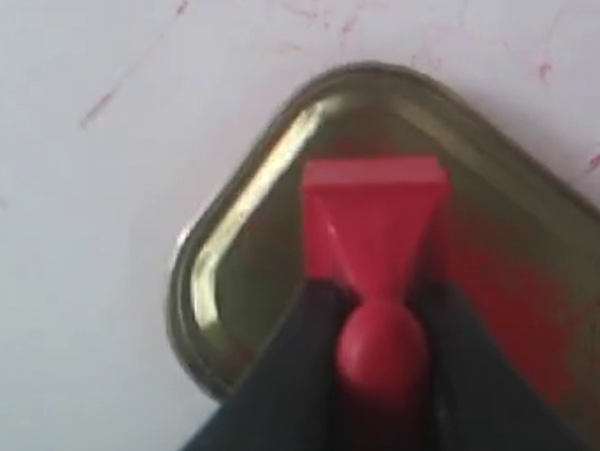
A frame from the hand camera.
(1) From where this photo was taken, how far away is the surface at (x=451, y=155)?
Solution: Maybe 19.2 cm.
